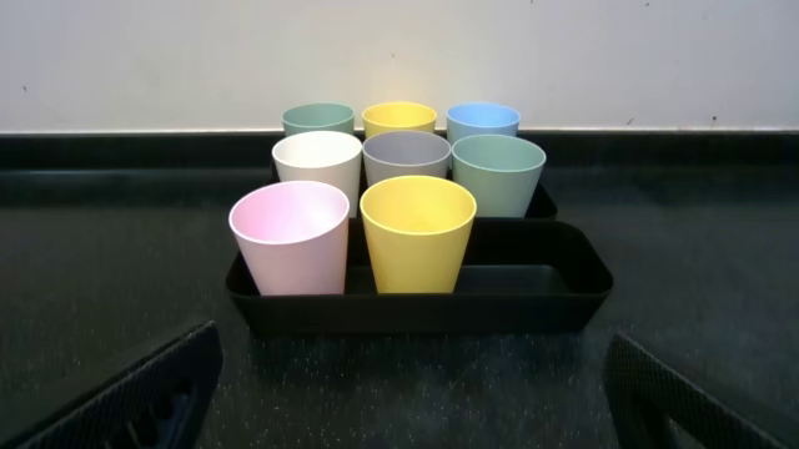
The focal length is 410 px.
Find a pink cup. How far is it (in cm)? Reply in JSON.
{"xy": [287, 220], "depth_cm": 29.2}
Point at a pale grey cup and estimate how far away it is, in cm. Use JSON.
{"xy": [403, 154], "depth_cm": 36.6}
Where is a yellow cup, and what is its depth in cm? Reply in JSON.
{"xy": [417, 207], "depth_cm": 29.8}
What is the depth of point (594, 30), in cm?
42.0
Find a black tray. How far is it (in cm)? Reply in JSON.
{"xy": [519, 250], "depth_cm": 33.2}
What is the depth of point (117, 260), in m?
0.35
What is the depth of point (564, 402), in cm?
23.9
